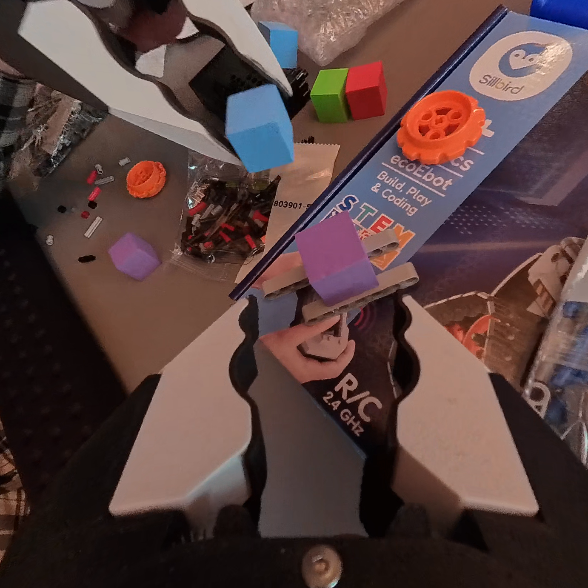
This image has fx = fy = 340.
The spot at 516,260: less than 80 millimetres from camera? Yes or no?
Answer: no
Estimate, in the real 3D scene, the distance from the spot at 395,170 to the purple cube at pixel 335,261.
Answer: around 78 millimetres
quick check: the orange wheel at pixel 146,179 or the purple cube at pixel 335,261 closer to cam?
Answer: the purple cube
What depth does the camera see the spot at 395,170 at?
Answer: around 182 millimetres
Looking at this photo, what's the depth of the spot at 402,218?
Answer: around 169 millimetres
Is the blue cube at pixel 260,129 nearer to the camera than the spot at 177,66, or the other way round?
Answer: the blue cube at pixel 260,129
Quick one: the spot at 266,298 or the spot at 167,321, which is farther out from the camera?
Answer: the spot at 167,321
